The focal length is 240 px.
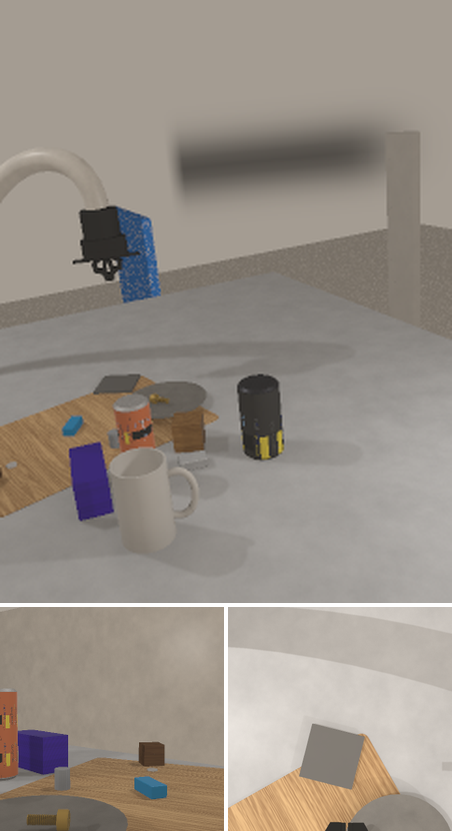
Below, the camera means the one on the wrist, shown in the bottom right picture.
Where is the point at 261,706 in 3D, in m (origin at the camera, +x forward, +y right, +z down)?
(0.370, -0.119, -0.019)

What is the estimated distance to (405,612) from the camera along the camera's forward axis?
0.37 metres

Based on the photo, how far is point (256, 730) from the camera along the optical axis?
36.9 cm

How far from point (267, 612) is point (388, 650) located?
0.642 feet

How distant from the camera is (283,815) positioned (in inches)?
14.37

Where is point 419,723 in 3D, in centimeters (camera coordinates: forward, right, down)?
(36.5, 12.0, 0.7)

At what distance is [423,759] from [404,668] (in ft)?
0.46

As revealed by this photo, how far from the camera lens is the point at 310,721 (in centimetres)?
36.8

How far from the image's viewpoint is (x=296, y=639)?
0.37 metres

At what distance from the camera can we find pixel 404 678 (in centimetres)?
36.7

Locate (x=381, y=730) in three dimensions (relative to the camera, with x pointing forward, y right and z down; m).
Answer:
(0.366, 0.063, 0.016)

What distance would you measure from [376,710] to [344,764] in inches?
3.73

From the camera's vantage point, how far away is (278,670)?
0.37 metres

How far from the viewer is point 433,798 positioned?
0.36 meters

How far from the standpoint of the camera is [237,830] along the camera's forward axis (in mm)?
366
